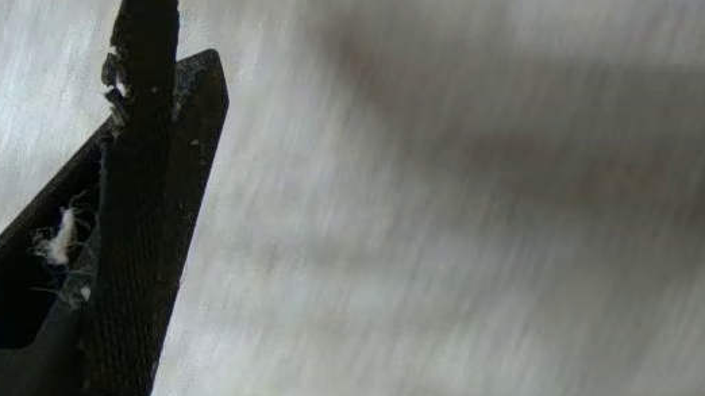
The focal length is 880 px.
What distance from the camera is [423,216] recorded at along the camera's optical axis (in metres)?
0.187

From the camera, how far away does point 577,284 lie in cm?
19.7

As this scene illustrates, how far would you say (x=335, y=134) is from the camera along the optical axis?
0.173 m

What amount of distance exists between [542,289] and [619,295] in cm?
1.8

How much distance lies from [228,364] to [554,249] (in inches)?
3.43

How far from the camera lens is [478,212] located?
0.187 metres

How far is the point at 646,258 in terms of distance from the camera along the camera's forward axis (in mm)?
193

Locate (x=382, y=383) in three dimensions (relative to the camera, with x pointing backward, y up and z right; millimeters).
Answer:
(-223, -46, 8)

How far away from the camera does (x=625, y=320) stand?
0.198m

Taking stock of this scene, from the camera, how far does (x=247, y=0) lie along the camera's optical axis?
15.1 cm

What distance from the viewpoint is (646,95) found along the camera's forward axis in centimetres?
17.0

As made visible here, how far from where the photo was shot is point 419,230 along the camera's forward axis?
18.9 cm

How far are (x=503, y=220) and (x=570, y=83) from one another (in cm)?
3.5

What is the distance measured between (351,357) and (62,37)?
0.330ft

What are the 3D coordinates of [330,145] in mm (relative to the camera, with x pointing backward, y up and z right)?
(-174, 10, -4)

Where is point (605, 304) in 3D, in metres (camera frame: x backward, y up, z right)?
(-0.198, -0.025, 0.058)
